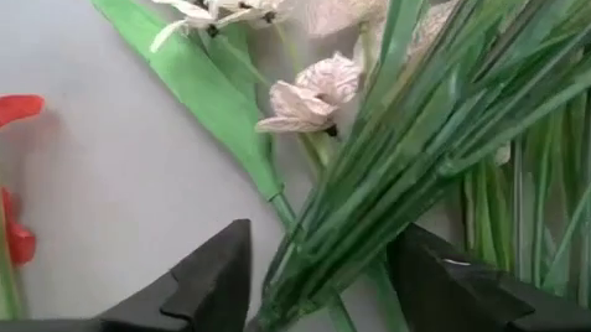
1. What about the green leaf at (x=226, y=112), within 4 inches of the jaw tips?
yes
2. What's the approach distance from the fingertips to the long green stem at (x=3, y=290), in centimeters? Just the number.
1.0
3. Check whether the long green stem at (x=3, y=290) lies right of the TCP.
no
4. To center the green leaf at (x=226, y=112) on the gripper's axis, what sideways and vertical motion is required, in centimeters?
left: 2.9 and up: 2.8
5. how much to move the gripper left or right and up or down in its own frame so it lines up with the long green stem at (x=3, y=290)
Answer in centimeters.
left: 10.0 and down: 2.5
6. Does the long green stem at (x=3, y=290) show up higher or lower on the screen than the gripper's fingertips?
lower
